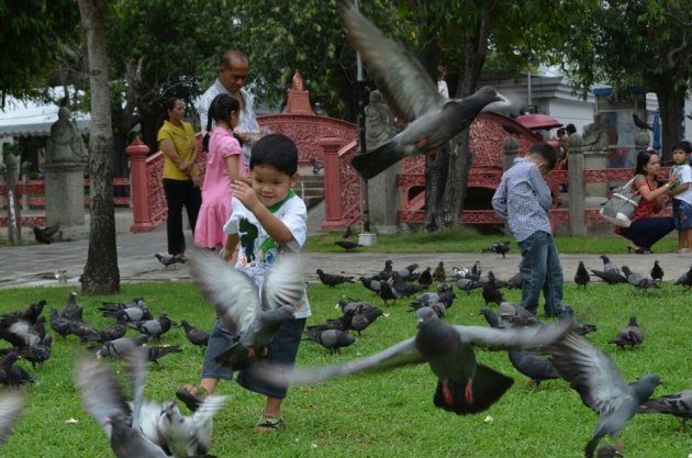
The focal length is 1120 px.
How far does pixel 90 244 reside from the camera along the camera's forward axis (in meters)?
11.1

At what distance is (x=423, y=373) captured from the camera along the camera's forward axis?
22.8 ft

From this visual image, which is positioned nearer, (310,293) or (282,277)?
(282,277)

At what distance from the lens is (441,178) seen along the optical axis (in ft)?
62.3

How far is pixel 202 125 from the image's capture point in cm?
855

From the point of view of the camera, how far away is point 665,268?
12.8m

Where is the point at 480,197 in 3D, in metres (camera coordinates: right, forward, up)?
(2.74, 22.83, 0.65)

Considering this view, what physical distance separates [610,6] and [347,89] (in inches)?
343

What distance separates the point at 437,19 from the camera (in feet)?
50.8

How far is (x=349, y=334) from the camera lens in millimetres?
8352

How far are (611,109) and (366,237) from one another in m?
23.3

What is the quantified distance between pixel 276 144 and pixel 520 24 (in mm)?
10740

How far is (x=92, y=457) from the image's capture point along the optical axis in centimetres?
530

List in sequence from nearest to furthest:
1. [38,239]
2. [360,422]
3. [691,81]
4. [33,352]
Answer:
[360,422]
[33,352]
[38,239]
[691,81]

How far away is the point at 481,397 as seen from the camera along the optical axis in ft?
14.1

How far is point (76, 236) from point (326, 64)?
13247 mm

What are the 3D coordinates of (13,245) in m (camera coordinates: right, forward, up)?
(-5.88, 19.84, -0.29)

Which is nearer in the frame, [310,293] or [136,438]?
[136,438]

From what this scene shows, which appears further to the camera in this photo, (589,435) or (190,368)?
(190,368)

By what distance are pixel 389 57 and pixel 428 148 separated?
56 cm

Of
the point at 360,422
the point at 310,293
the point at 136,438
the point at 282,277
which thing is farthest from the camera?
the point at 310,293

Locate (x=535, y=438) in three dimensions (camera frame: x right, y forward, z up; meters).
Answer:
(0.92, 5.42, -1.01)

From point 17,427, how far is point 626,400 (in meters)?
3.10
